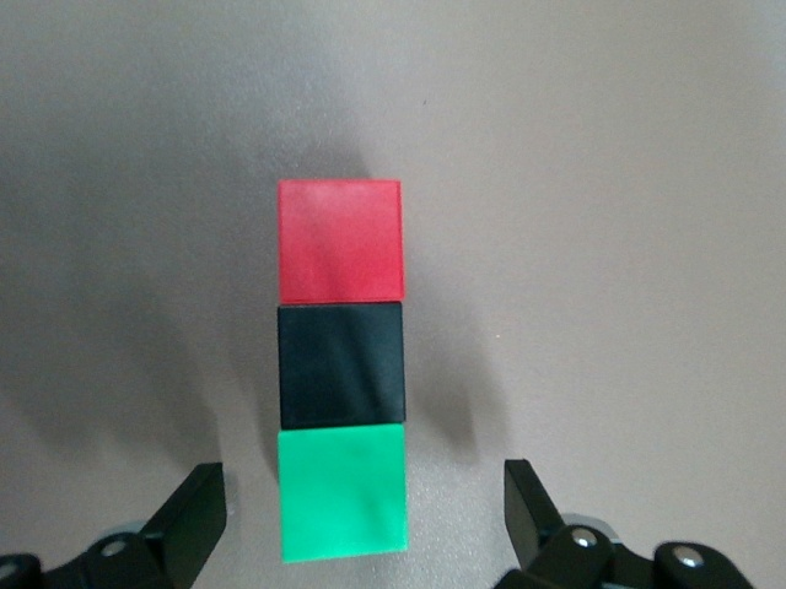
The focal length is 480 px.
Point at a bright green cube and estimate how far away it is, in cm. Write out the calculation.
Position in the image: (342, 475)
Edges: (339, 427), (347, 557)
Size in pixels = √((347 − 339)² + (557 − 427)²) = 130 px
Actual size ≈ 3.5 cm
Distance = focal length × actual size / size in pixels = 480 × 3.5 / 130 = 12.9 cm
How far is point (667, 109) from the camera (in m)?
0.187
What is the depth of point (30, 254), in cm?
15.3
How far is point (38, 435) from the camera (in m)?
0.152
